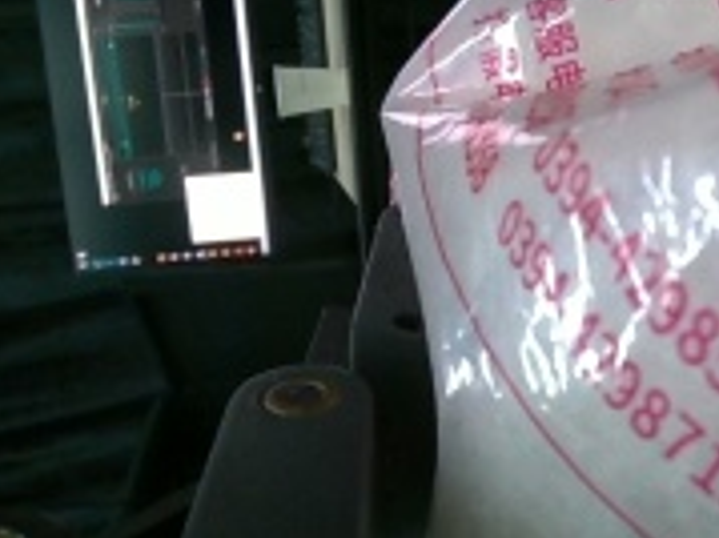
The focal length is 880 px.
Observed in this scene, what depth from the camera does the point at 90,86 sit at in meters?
2.15

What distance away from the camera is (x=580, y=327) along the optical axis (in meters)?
0.07

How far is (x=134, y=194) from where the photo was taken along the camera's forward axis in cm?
219.6

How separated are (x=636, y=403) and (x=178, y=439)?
8.311ft

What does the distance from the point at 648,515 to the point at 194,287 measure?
2.45 m

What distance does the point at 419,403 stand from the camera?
0.09 m

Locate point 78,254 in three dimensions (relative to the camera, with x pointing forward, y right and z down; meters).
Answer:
(2.231, -0.662, -0.034)

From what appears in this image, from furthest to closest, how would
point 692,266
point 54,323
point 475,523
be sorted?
point 54,323 > point 475,523 > point 692,266

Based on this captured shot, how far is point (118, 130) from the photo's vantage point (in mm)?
2166

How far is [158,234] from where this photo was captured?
2.21 m

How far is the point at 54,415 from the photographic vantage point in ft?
8.97

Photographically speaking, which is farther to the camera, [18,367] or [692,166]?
[18,367]

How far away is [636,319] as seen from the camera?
0.210ft

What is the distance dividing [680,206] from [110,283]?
7.483 feet

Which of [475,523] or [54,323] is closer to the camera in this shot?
[475,523]

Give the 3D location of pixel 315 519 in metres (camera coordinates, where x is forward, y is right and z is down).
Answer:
(0.066, -0.003, 0.019)

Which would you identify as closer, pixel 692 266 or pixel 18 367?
pixel 692 266

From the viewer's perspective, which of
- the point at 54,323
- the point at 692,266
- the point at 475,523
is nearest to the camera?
the point at 692,266

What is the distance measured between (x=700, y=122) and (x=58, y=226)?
8.875 feet

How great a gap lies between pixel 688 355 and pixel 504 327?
0.062 feet

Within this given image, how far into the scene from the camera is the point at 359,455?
73mm

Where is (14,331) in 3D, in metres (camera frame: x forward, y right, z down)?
(2.684, -0.972, 0.179)
